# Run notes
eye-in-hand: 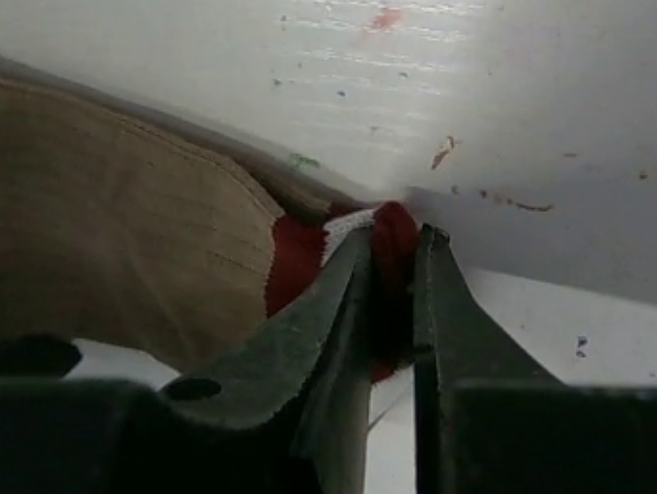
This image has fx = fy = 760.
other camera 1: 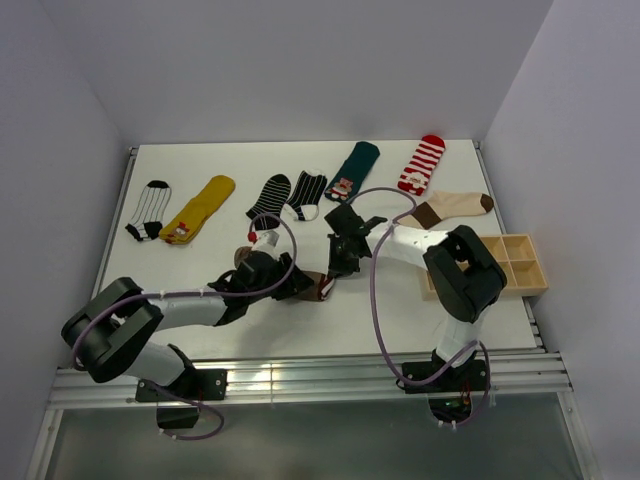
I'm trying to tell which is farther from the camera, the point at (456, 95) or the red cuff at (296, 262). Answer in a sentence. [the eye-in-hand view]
The red cuff at (296, 262) is deeper.
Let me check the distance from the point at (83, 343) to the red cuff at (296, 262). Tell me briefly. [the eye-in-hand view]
About 3.5 inches.
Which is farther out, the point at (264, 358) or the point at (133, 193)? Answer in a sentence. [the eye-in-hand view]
The point at (133, 193) is further away.
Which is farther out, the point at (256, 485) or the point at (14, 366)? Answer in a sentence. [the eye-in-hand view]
The point at (14, 366), it's more distant.
